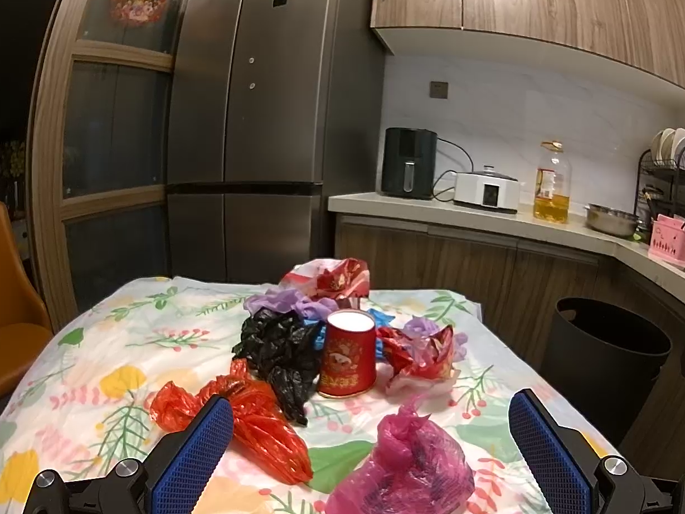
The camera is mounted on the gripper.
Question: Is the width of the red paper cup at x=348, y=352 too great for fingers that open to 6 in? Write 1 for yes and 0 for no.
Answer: 0

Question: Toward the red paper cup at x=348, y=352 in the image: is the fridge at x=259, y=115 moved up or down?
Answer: down

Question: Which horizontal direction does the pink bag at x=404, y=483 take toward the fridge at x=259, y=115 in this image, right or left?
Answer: left

